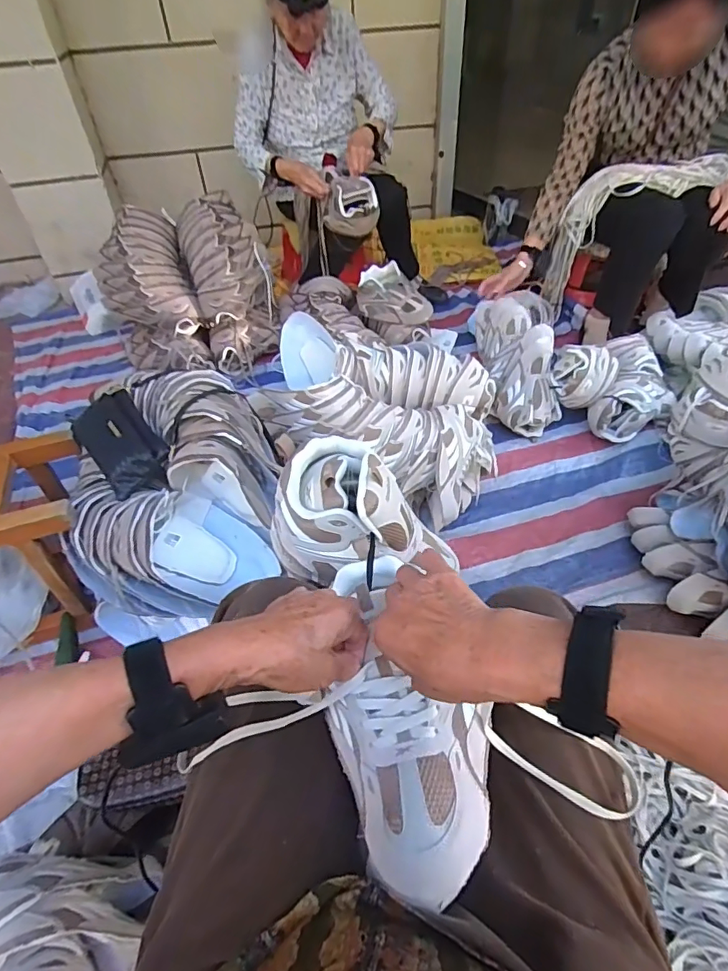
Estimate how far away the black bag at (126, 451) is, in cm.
88.8
